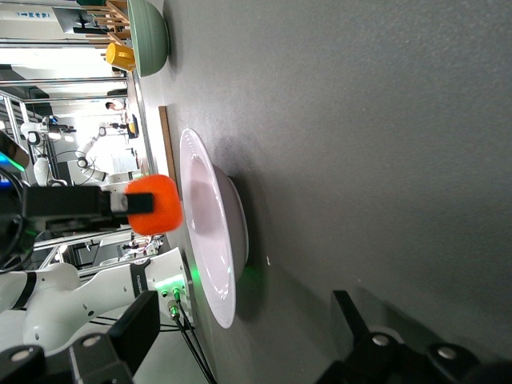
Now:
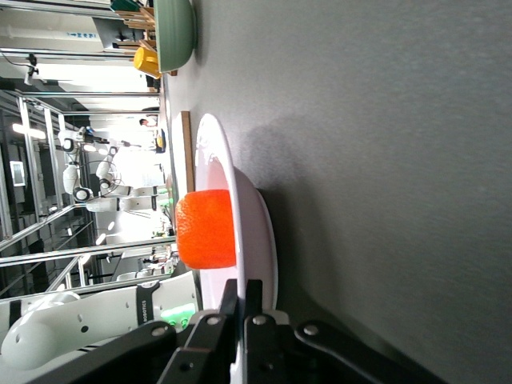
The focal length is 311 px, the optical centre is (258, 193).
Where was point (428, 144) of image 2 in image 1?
[300, 157]
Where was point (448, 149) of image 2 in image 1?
[305, 159]
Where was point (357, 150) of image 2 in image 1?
[277, 156]
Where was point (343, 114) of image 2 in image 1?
[270, 136]
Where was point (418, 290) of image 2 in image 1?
[302, 222]
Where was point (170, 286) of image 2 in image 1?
[159, 261]
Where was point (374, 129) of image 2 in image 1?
[282, 146]
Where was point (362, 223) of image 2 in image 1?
[282, 193]
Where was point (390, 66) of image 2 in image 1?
[286, 118]
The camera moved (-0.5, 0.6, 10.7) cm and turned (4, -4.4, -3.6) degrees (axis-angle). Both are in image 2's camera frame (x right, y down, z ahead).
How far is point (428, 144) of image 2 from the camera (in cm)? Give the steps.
Same point in image 1: (300, 157)
Lens distortion: small
With the camera's turn undone = (300, 157) rotated by (-4, 4.4, 3.6) degrees = (326, 182)
Disparity in x = 326 − 428 = -102 px
Pixels from centre = 326 − 258 = 68 px
Depth = (focal length × move right − pixels from centre × move ahead) / disparity = (311 × (-0.5) − 68 × 10.7) / (-102) = (-155.5 − 727.6) / (-102) = -883.1 / (-102) = 8.7 cm
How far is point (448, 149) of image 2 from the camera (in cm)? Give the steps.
Same point in image 1: (305, 159)
Lens distortion: small
With the camera's turn undone = (305, 159) rotated by (-4, 4.4, 3.6) degrees = (331, 184)
Disparity in x = 331 − 448 = -117 px
Pixels from centre = 331 − 258 = 73 px
Depth = (focal length × move right − pixels from centre × move ahead) / disparity = (311 × (-0.5) − 73 × 10.7) / (-117) = (-155.5 − 781.1) / (-117) = -936.6 / (-117) = 8.0 cm
